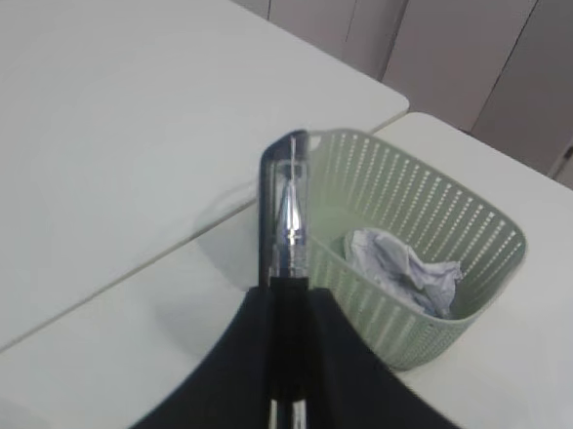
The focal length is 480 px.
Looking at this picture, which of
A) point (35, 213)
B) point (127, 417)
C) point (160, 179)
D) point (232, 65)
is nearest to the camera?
point (127, 417)

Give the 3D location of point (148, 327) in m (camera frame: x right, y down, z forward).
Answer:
(-0.112, 0.092, 0.396)

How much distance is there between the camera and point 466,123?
1.859 metres

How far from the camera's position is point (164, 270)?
43.8 cm

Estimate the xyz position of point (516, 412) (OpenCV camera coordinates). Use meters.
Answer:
(0.180, 0.155, 0.387)

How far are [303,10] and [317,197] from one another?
3.244 ft

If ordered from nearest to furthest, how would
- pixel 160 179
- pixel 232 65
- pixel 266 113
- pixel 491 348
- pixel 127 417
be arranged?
pixel 127 417 < pixel 491 348 < pixel 160 179 < pixel 266 113 < pixel 232 65

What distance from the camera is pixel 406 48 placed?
6.006 ft

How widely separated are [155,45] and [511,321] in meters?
0.623

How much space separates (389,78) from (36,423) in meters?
1.847

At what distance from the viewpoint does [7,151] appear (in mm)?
523

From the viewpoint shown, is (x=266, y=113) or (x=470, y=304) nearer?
(x=470, y=304)

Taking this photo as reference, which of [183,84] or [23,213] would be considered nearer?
[23,213]

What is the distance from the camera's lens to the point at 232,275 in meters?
0.445

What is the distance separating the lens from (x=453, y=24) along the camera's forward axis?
1685 millimetres

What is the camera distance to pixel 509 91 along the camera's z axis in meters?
1.703

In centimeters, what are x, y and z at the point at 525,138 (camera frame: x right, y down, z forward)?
(85.5, -27.2, 173.3)

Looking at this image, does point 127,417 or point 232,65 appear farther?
point 232,65

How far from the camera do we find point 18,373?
35.5cm

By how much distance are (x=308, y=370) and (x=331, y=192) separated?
1.356ft

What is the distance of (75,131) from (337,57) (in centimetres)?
119.9

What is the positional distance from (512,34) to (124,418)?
5.550ft

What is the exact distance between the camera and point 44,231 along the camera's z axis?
0.452 metres
